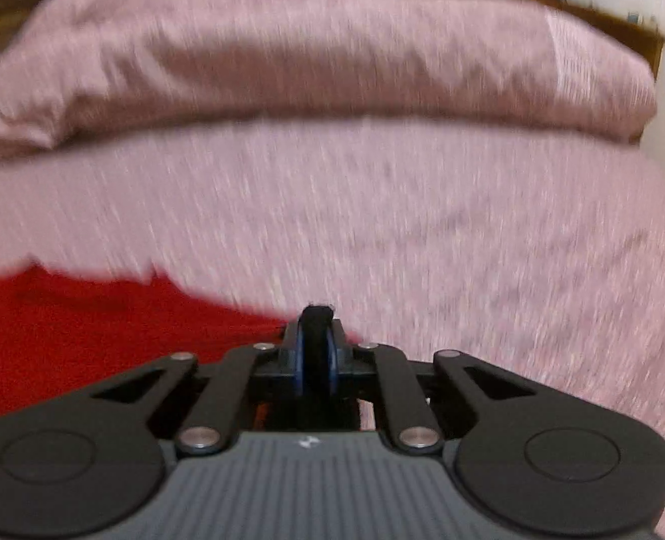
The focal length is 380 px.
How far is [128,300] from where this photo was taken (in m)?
0.237

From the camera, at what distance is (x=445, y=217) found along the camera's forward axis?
0.326 meters

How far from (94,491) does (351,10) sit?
1.933 feet

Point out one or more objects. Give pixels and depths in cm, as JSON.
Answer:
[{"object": "sweater", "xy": [68, 346], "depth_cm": 20.5}]

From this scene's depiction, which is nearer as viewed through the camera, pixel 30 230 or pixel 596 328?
pixel 596 328

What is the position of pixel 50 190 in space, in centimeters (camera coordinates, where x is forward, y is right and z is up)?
(37.9, -36.5, 9.6)

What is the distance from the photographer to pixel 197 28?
1.369ft

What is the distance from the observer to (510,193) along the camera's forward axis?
0.360 metres

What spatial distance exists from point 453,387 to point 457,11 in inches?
24.66

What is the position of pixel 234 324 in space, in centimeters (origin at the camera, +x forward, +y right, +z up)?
(21.9, -5.9, -3.3)

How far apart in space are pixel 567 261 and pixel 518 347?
11.7 centimetres

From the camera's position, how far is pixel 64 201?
359 millimetres

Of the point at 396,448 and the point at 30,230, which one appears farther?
the point at 30,230

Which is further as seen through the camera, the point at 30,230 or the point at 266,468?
the point at 30,230

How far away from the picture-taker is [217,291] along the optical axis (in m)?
0.264

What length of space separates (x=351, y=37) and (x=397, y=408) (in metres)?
0.495

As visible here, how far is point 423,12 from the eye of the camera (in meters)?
0.466

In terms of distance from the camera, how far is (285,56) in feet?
1.413
